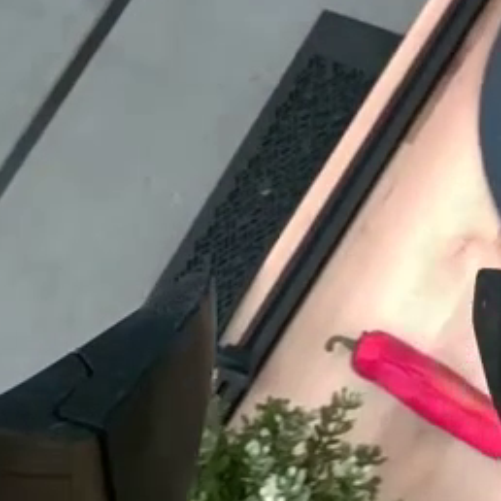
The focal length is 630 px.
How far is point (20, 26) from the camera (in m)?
2.081
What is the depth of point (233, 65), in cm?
165.6
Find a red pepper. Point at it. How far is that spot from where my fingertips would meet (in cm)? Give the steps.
Where the fingertips would meet: at (344, 301), depth ≈ 11.0 cm
Red pepper: at (435, 395), depth ≈ 38.2 cm
Forward = object depth − fingertip depth = 38.2 − 11.0 = 27.2 cm
Right of the fingertips ≈ 8.1 cm
Down from the fingertips ≈ 10.5 cm
Distance = √(forward² + right² + down²) = √(27.2² + 8.1² + 10.5²) = 30.3 cm
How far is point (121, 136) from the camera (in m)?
1.737
